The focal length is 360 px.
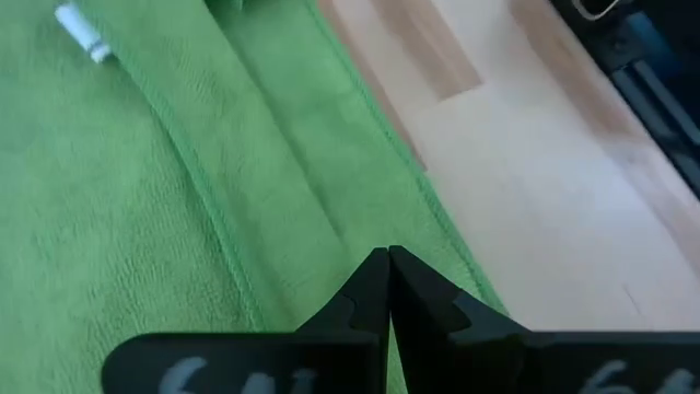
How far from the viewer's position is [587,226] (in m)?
0.140

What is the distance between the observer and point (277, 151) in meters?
0.134

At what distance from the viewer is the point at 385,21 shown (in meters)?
0.163

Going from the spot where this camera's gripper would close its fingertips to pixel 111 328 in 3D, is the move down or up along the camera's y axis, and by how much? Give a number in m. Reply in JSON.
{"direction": "down", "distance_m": 0.025}

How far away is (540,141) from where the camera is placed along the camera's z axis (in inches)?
5.90

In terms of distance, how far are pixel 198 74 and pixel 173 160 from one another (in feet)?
0.113

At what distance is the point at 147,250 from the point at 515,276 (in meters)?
0.137

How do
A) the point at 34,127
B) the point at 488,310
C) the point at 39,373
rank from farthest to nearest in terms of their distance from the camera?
the point at 34,127 → the point at 39,373 → the point at 488,310

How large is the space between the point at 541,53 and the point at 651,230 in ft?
0.293

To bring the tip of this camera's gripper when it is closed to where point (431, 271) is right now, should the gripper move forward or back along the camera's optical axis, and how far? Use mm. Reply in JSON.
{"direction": "back", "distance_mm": 25}

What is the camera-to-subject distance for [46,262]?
12.6cm

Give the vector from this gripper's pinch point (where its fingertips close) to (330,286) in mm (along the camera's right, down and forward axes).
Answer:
(-18, 11, 14)

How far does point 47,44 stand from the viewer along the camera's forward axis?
0.151 meters

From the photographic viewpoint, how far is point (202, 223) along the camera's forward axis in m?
0.132

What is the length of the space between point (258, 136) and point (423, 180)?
0.066 metres

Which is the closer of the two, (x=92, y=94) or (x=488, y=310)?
(x=488, y=310)

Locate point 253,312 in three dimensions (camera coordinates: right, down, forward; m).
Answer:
(-0.033, 0.037, 0.118)

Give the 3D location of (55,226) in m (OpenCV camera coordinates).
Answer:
(-0.110, 0.009, 0.130)

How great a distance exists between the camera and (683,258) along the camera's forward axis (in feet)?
0.455

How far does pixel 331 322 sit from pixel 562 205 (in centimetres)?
12.2

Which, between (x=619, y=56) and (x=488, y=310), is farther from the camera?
(x=619, y=56)

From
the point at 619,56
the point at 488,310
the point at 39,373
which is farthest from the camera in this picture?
the point at 619,56

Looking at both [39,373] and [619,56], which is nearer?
[39,373]

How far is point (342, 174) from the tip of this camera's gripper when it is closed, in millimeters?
45

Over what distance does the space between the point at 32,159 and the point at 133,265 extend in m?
0.061

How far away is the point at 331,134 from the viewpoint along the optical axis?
14.5 cm

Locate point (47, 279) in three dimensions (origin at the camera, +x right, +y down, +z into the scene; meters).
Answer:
(-0.109, 0.028, 0.124)
